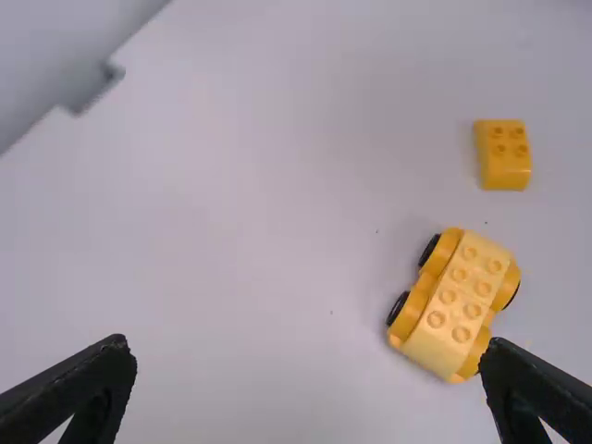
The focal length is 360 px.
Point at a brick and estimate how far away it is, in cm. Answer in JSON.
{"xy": [504, 155], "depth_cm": 27.5}
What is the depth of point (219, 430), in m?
0.233
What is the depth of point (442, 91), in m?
0.323
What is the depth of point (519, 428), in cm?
8.0
